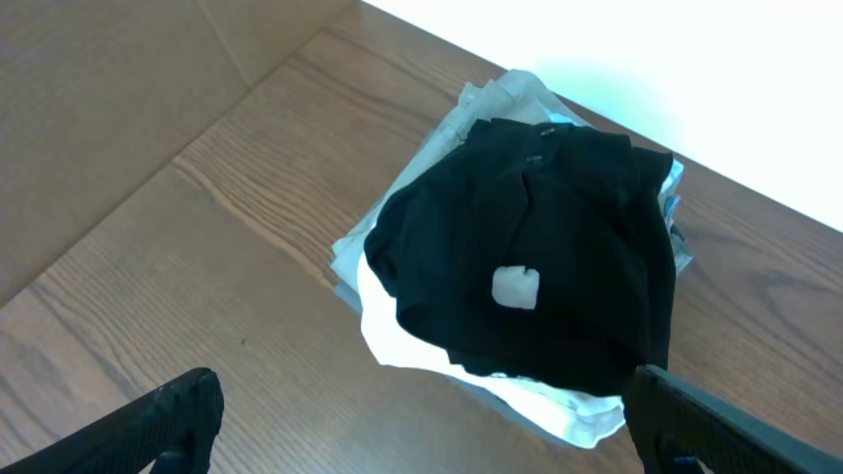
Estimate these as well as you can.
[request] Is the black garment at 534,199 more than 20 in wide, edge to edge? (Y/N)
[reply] N
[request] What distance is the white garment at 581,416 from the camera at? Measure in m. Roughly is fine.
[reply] 0.30 m
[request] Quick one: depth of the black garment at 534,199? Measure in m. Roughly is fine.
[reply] 0.29 m
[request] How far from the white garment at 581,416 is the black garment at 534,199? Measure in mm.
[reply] 158 mm
